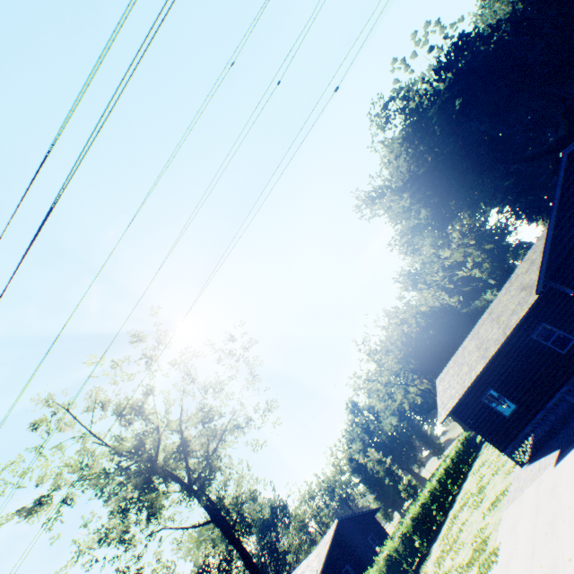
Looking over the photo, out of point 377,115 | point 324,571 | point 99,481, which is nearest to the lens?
point 99,481

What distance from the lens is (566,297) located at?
1602 cm

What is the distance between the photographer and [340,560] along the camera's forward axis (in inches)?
1113

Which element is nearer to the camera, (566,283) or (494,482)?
(566,283)

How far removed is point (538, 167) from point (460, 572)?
4952cm

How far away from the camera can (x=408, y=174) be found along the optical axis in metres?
40.5

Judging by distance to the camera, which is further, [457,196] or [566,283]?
[457,196]

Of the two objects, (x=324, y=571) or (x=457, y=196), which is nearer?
(x=324, y=571)

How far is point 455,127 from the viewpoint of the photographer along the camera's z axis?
112 feet

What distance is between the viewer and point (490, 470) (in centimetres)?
2427

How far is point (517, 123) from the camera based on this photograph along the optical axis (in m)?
38.4

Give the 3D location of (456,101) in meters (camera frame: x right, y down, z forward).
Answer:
(17.63, -19.31, 29.92)

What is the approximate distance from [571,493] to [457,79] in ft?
129

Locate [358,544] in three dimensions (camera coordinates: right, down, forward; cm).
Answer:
(751, 2716, 3023)

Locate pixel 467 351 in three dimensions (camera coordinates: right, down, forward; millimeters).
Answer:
(13587, 4821, 21578)

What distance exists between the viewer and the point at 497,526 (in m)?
14.1

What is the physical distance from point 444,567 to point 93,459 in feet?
72.4

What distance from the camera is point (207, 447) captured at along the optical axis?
70.7 ft

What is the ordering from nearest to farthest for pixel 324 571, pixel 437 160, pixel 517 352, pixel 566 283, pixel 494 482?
pixel 566 283 < pixel 517 352 < pixel 494 482 < pixel 324 571 < pixel 437 160

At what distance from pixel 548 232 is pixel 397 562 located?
2657 centimetres

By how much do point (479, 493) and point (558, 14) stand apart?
46.4m

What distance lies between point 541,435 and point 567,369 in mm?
5532

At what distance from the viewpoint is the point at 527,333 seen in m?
17.1
